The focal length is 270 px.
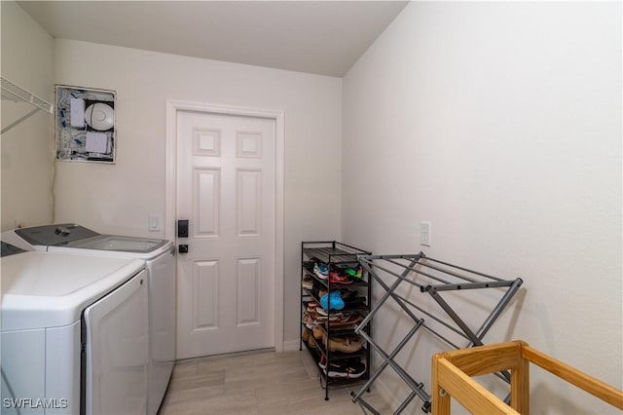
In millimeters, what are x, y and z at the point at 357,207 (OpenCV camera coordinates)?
(366, -4, 2109)

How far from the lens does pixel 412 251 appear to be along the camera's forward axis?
4.87ft

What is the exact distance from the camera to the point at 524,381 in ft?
2.55

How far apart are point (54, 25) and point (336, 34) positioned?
1.83 metres

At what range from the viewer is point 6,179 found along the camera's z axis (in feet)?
4.80

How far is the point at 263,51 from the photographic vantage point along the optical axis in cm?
201

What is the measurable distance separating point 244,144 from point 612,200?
2.13m

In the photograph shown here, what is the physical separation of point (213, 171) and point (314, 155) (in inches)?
34.4

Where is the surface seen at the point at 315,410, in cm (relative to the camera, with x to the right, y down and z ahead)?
(3, 124, 163)

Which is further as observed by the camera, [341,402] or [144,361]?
[341,402]

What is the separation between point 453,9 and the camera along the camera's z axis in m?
1.22

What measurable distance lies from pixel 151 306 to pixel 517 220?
174 centimetres

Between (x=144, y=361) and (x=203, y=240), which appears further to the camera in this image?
(x=203, y=240)

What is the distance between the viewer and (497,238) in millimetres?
1015

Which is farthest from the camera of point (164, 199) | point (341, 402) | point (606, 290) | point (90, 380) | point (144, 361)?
point (164, 199)

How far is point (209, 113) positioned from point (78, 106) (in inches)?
34.3

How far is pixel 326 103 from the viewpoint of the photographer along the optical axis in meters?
2.40

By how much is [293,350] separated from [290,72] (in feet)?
7.88

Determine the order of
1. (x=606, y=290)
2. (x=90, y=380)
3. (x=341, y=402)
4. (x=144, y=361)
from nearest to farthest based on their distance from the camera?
(x=606, y=290) → (x=90, y=380) → (x=144, y=361) → (x=341, y=402)

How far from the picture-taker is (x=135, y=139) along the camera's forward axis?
1.99m

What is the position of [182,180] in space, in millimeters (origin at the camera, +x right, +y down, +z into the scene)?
(-1025, -213, 2117)

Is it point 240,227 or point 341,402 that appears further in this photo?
point 240,227

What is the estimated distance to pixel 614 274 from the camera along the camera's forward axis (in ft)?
2.28
